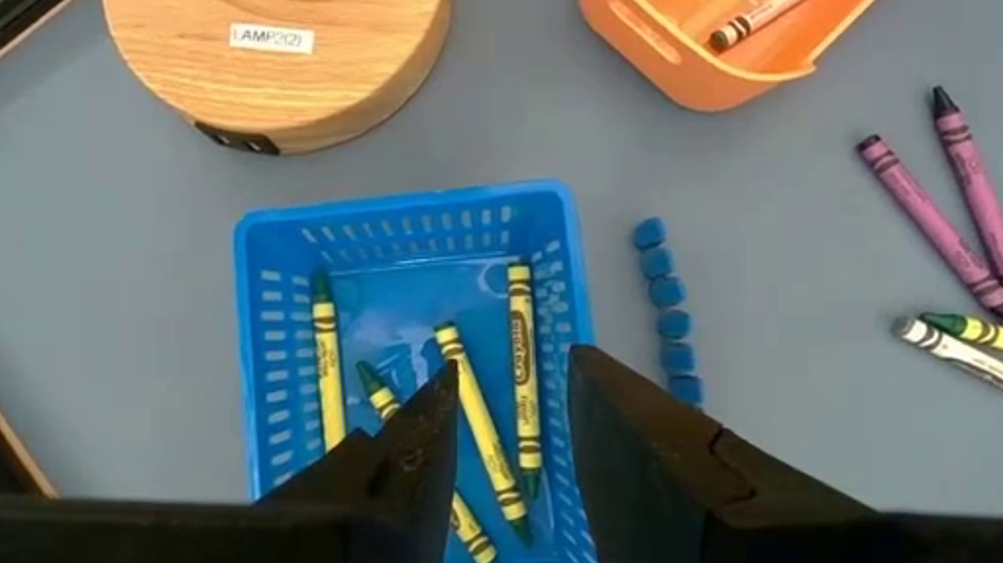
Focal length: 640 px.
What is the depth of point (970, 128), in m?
0.255
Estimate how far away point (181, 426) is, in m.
0.262
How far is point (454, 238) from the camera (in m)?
0.239
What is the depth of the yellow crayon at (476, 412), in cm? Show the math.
Real size ≈ 9.0 cm
Edges: (442, 324), (527, 544)
Size in the image = √((527 - 442)² + (544 - 324)²) = 236 px
Distance = focal length × real size / size in the image = 640 × 9.0 / 236 = 24.4 cm
